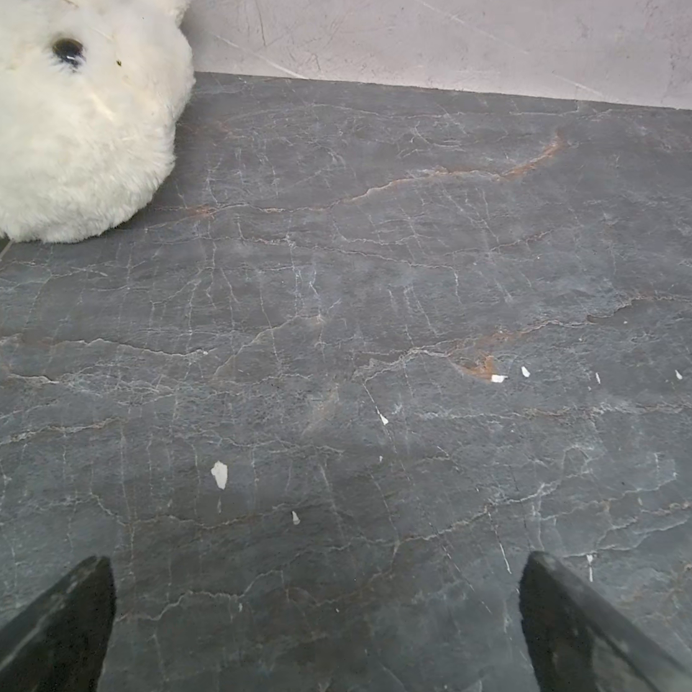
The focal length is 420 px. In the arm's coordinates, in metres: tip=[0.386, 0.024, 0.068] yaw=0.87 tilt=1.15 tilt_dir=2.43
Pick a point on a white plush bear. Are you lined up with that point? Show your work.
White plush bear: at (53, 79)
Going straight down, the gripper lands at: (309, 622)
Gap right in the picture ≈ -0.116 m
Gap up in the picture ≈ 0.181 m
Picture right, in the arm's axes = (cos(yaw), sin(yaw)) = (cos(0.87), sin(0.87)) = (0.645, 0.764)
Picture up, in the arm's axes = (-sin(yaw), cos(yaw)) = (-0.764, 0.645)
Move = gap right × picture right + gap up × picture up = -0.116 × (0.645, 0.764) + 0.181 × (-0.764, 0.645) = (-0.213, 0.028) m
New position = tip + move = (0.386, 0.024) + (-0.213, 0.028) = (0.173, 0.052) m
Distance to move = √((-0.213)² + 0.028²) = 0.215 m
Lined up (within 0.02 m)? 0.215 ≥ 0.02, so no
